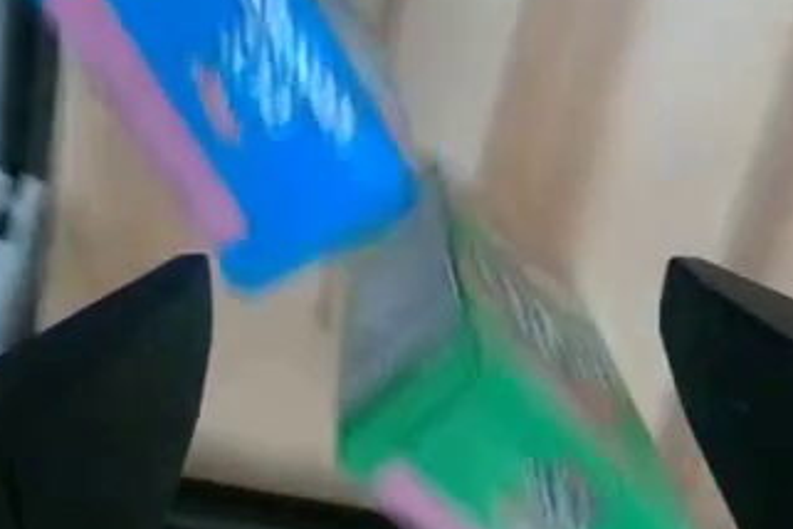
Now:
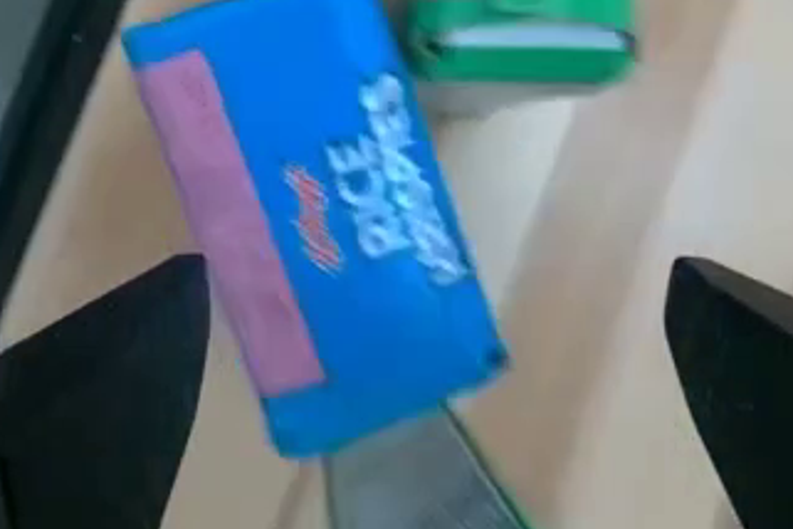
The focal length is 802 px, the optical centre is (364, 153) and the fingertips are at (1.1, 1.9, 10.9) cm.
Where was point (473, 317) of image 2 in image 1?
[375, 159]
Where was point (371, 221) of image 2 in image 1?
[267, 91]
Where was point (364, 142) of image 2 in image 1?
[247, 19]
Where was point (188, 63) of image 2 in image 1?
out of view
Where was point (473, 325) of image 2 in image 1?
[376, 165]
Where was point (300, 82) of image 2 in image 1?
out of view
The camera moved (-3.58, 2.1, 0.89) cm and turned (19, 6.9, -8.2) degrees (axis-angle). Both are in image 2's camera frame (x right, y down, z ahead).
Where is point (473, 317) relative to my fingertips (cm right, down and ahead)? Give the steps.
Same point in image 1: (375, 159)
Lens distortion: small
Corrected for the turn = (375, 159) rotated by (-19, -6.9, 8.2) degrees = (254, 431)
Shift in x = 254 - 473 = -219 px
Pixels from centre = 254 - 364 = -110 px
Depth = (focal length * move right - pixels from centre * move ahead) / shift = (802 * (-3.58) - (-110) * 0.89) / (-219) = (-2871.16 - (-97.9)) / (-219) = -2773.26 / (-219) = 12.7 cm
Right of the camera = (x - centre x) * depth / focal length = (473 - 364) * 12.7 / 802 = 1.7 cm
Down from the camera = (y - centre y) * depth / focal length = (317 - 153) * 12.7 / 802 = 2.6 cm
From the fingertips = (right, down, depth) - fingertips = (1.7, 2.6, 12.7) - (1.1, 1.9, 10.9) = (0.6, 0.7, 1.8) cm
Between the fingers? maybe
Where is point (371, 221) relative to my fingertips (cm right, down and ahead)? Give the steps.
Same point in image 1: (267, 91)
Lens distortion: small
Corrected for the turn = (267, 91) rotated by (-19, -6.9, 8.2) degrees = (153, 341)
Shift in x = 153 - 371 = -218 px
Pixels from centre = 153 - 364 = -211 px
Depth = (focal length * move right - pixels from centre * move ahead) / shift = (802 * (-3.58) - (-211) * 0.89) / (-218) = (-2871.16 - (-187.79)) / (-218) = -2683.37 / (-218) = 12.3 cm
Right of the camera = (x - centre x) * depth / focal length = (371 - 364) * 12.3 / 802 = 0.1 cm
Down from the camera = (y - centre y) * depth / focal length = (221 - 153) * 12.3 / 802 = 1.0 cm
From the fingertips = (right, down, depth) - fingertips = (0.1, 1.0, 12.3) - (1.1, 1.9, 10.9) = (-1.0, -0.9, 1.4) cm
Between the fingers? no
